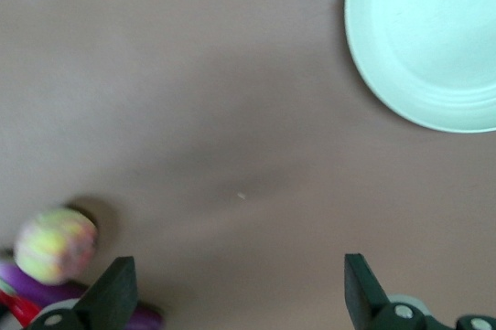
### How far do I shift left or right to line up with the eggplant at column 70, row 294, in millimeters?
left by 223

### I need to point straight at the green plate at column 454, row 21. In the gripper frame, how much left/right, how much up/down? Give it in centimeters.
right by 18 and up by 14

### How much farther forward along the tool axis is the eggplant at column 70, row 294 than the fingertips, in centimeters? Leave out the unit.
25

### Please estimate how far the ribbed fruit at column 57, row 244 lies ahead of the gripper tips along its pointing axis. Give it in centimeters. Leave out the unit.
20

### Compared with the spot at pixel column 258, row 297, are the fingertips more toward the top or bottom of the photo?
Top.

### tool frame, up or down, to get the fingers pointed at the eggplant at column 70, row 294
down

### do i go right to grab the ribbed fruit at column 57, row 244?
No.

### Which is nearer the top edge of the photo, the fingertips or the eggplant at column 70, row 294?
The fingertips.

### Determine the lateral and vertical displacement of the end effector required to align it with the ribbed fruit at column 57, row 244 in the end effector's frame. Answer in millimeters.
left by 203 and down by 81

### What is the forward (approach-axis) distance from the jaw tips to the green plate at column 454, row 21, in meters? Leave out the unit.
0.17

